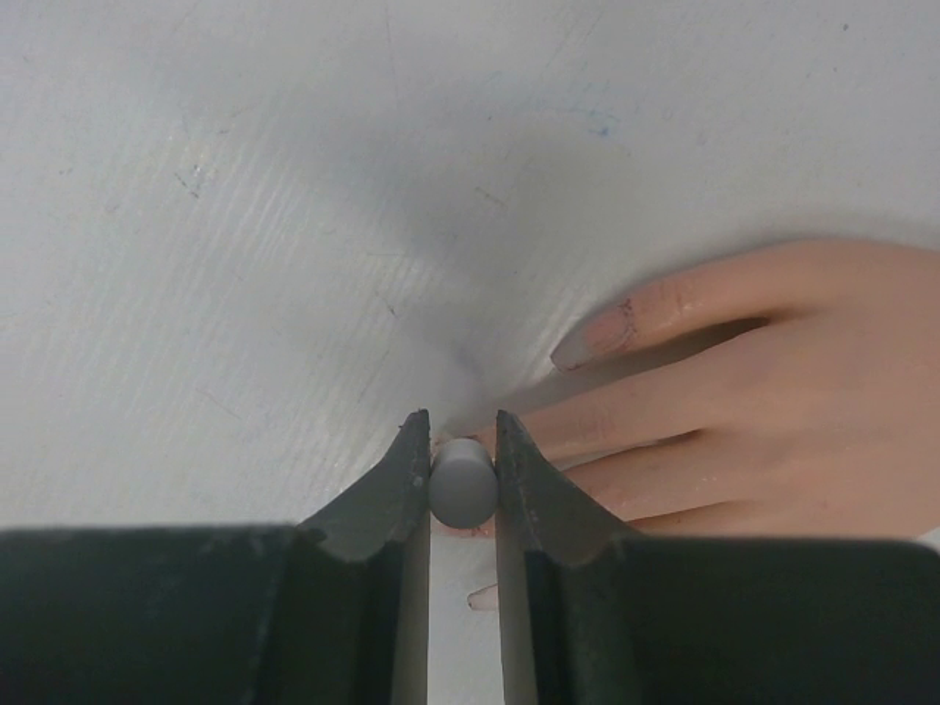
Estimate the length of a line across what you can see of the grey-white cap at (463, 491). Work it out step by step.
Actual span ≈ 1.9 cm
Edges: (463, 439), (463, 528)
Apparent span = 528 - 439 = 89 px
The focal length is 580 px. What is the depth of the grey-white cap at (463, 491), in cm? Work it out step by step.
Distance from the camera = focal length * actual span / apparent span = 580 * 1.9 / 89 = 12.4 cm
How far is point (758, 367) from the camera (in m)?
0.140
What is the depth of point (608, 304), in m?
0.169
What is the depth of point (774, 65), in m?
0.159
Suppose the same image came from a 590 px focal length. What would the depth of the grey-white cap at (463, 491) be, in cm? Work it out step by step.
Distance from the camera = focal length * actual span / apparent span = 590 * 1.9 / 89 = 12.6 cm
